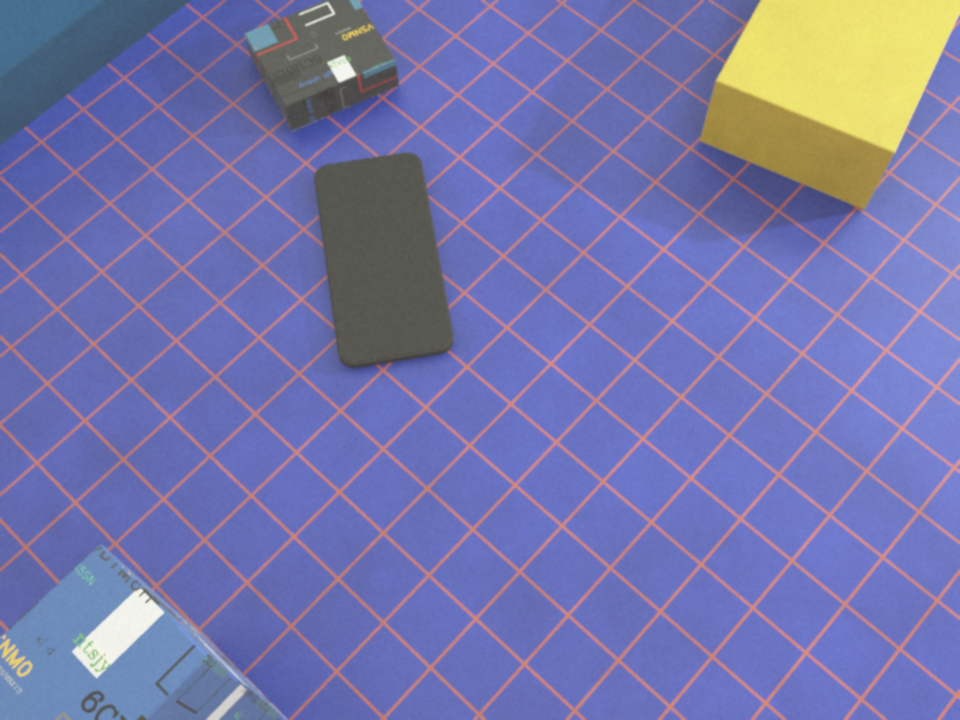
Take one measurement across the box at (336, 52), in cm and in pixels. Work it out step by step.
Real size ≈ 8.6 cm
Edges: (265, 83), (379, 35)
Apparent size = √((379 − 265)² + (83 − 35)²) = 124 px
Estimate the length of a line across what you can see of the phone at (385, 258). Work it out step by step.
Real size ≈ 7.3 cm
Edges: (326, 268), (437, 250)
Apparent size = √((437 − 326)² + (268 − 250)²) = 112 px
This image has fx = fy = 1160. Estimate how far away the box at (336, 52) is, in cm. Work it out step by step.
Distance from the camera = focal length × real size / apparent size = 1160 × 8.6 / 124 = 80.5 cm
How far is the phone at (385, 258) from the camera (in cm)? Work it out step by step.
Distance from the camera = focal length × real size / apparent size = 1160 × 7.3 / 112 = 75.6 cm
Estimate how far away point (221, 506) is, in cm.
69.2
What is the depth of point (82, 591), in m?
0.47
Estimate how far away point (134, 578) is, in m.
0.47
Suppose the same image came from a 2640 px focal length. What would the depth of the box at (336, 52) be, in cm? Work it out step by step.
Distance from the camera = focal length × real size / apparent size = 2640 × 8.6 / 124 = 183.1 cm
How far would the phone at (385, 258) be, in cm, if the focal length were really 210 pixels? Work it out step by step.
Distance from the camera = focal length × real size / apparent size = 210 × 7.3 / 112 = 13.7 cm
